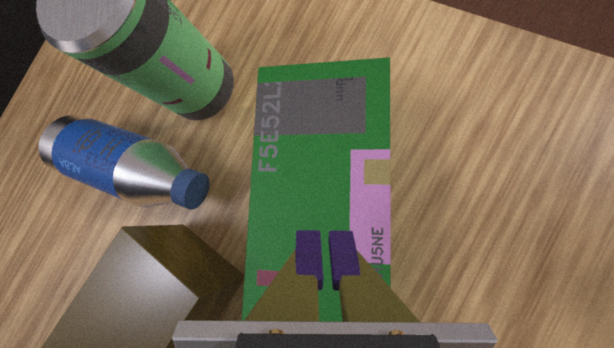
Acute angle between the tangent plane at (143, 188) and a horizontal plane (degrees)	38 deg
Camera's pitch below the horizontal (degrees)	75 deg
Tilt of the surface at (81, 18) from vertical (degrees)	90 deg
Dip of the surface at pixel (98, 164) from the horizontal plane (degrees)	9 deg
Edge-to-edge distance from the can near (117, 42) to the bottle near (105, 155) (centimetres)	3 cm
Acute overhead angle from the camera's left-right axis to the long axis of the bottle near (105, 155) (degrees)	19 deg
